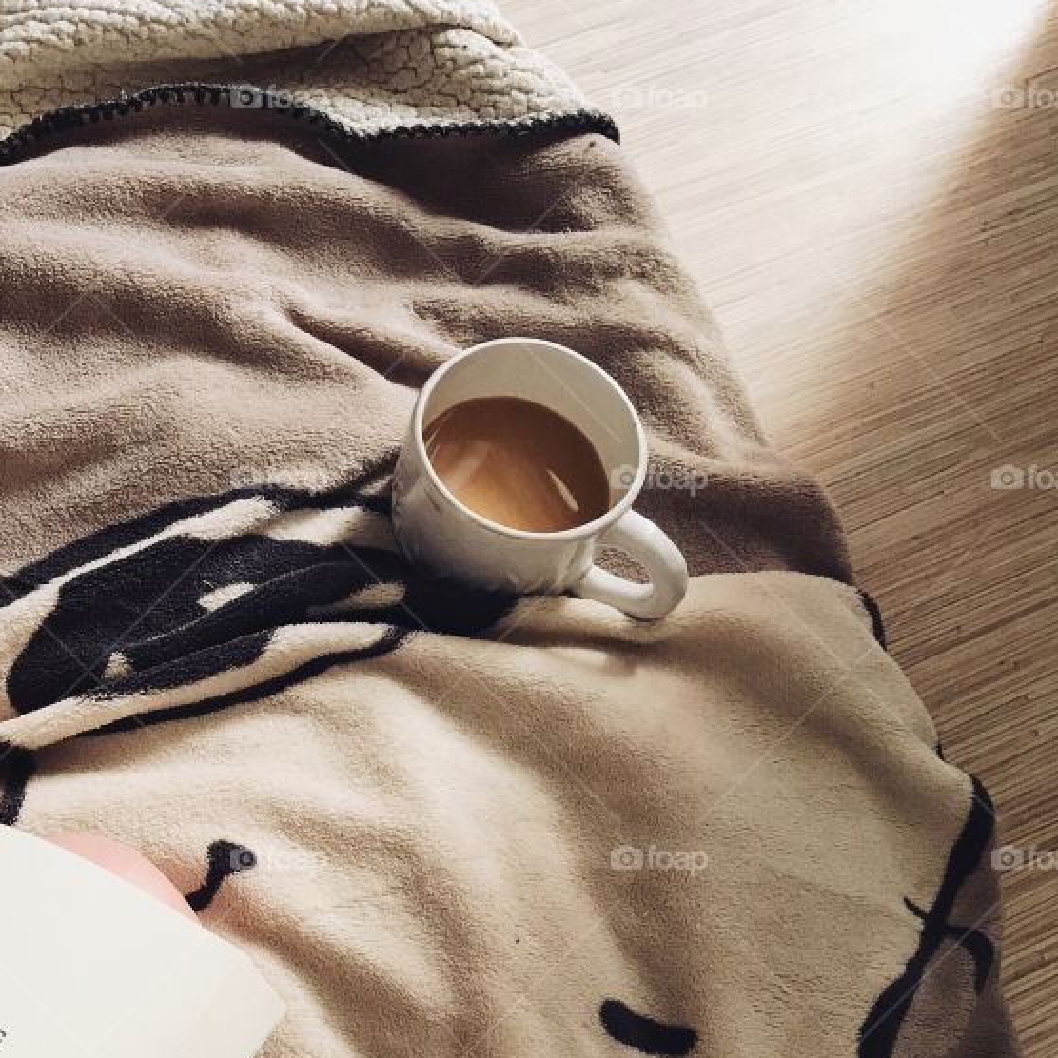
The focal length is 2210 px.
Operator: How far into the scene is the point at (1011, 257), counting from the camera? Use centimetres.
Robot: 83.6 cm
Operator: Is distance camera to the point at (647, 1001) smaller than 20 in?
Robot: No
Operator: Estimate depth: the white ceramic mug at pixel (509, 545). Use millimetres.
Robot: 672 mm
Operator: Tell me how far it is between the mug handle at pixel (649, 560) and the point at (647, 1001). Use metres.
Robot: 0.135 m
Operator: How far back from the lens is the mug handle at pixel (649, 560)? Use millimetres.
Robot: 679 mm
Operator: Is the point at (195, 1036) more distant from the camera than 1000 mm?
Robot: No
